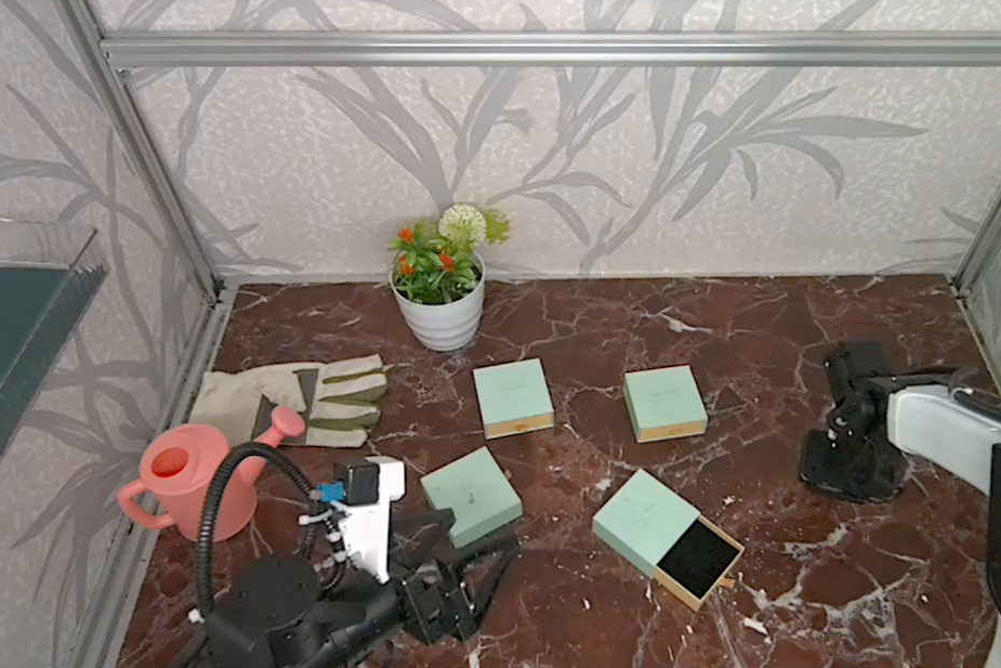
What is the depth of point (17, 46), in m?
0.848
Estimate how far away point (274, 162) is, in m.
1.111
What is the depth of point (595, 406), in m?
1.086
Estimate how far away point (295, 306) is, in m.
1.206
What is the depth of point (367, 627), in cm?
59.7
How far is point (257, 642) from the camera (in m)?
0.504
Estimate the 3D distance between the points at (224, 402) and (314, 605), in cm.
64.6
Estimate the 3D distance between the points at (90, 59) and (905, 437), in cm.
99.1
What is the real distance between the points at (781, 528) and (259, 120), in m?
0.853
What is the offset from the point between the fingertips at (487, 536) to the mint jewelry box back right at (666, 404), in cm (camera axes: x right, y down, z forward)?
20.5, -8.9, 36.8
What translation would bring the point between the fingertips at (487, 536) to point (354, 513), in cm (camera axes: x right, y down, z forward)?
-9.3, -3.7, -8.6
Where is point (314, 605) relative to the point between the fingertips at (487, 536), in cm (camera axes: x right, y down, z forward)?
-9.9, 0.6, -16.8
